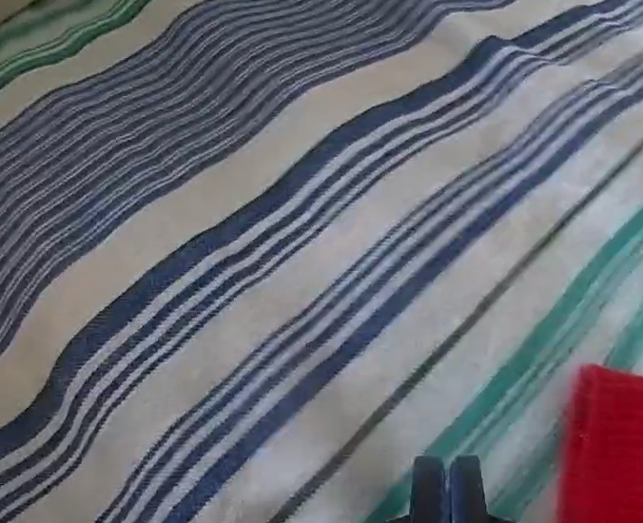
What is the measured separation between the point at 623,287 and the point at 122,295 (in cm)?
12.8

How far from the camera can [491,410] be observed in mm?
126

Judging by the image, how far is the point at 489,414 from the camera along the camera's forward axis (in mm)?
125

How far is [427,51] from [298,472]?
126 mm

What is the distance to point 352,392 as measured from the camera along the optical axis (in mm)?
123

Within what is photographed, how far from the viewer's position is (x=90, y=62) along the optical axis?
15.5cm

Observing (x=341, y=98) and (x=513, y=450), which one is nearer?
(x=513, y=450)

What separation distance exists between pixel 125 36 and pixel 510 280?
5.15 inches

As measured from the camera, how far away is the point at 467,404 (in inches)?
4.94

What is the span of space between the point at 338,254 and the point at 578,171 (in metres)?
0.079

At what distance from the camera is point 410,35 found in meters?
0.172

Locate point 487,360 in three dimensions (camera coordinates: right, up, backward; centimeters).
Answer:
(3.8, -2.3, -13.1)

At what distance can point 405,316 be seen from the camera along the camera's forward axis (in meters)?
0.133

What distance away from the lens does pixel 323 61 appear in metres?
0.163

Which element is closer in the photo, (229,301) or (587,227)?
(229,301)

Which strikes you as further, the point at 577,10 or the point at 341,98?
the point at 577,10

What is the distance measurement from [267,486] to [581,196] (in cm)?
11.6

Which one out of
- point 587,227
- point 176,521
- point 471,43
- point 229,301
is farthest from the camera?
point 471,43

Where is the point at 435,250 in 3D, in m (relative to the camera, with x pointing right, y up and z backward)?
(0.028, 0.003, -0.141)

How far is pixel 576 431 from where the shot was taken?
12.6 centimetres

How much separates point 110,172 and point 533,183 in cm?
11.3

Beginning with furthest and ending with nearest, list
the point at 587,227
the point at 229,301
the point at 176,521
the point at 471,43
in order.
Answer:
the point at 471,43, the point at 587,227, the point at 229,301, the point at 176,521

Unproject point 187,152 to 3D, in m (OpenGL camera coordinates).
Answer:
(-0.034, 0.028, -0.144)
